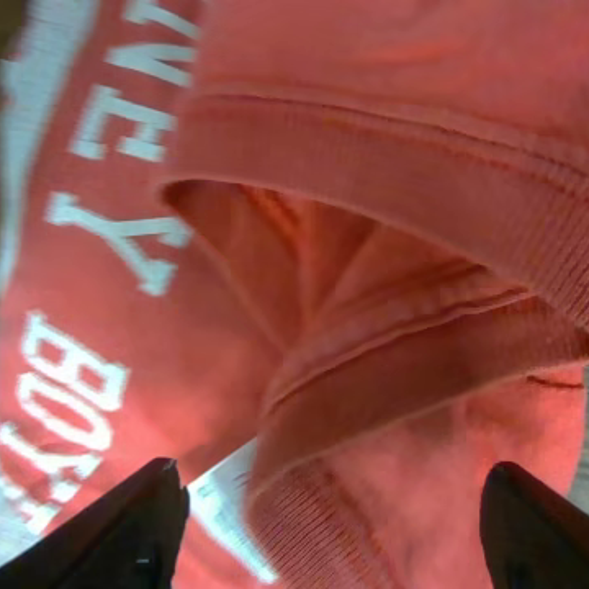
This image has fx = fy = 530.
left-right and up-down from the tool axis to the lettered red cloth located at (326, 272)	left by 0.1 cm, up by 3.0 cm
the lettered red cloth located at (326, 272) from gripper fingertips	4.1 cm
